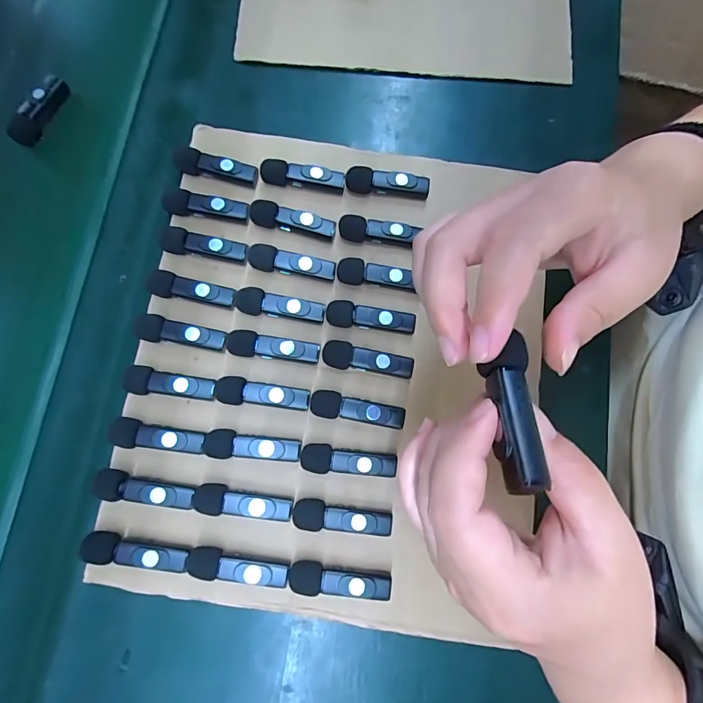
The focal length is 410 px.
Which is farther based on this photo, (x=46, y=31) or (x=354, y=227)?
(x=46, y=31)

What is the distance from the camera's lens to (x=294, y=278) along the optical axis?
12.40 inches

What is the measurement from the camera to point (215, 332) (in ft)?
0.967

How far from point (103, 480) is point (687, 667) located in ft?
1.110

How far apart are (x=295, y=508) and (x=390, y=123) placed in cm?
31.4

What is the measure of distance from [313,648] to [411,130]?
396 millimetres

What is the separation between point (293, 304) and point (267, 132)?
0.155 meters

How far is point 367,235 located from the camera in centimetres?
31.1

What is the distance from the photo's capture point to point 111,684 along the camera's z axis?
263 millimetres

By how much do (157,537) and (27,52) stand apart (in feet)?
1.482

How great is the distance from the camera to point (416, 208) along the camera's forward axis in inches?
13.01

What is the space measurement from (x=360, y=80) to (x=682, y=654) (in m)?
0.439

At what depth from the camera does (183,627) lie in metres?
0.271

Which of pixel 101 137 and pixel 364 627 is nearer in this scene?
pixel 364 627

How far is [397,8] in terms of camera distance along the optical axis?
0.371m

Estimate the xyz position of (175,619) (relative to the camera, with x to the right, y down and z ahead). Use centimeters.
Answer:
(-11.6, 17.7, 27.0)

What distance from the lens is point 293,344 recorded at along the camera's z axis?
289 mm

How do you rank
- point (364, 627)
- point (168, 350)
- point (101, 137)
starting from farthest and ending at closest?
point (101, 137) > point (168, 350) > point (364, 627)

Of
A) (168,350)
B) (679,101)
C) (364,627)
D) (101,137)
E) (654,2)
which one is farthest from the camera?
(654,2)

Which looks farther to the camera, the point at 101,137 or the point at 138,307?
the point at 101,137

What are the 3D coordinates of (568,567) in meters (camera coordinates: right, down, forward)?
(0.076, 0.076, 0.144)

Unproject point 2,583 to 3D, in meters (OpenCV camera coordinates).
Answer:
(-0.218, 0.145, 0.257)

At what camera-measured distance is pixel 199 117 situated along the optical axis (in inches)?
13.41
